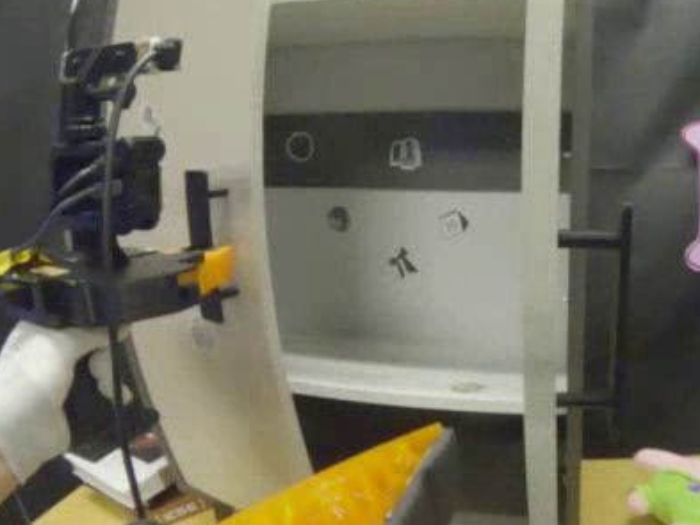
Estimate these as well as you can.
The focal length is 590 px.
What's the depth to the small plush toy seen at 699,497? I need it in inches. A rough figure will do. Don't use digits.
Twenty-seven inches
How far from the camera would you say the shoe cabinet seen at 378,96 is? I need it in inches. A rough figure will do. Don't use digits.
Thirty-three inches
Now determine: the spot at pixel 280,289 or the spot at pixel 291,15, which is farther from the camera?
The spot at pixel 280,289
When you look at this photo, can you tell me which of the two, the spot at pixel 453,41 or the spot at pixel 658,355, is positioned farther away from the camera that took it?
The spot at pixel 658,355
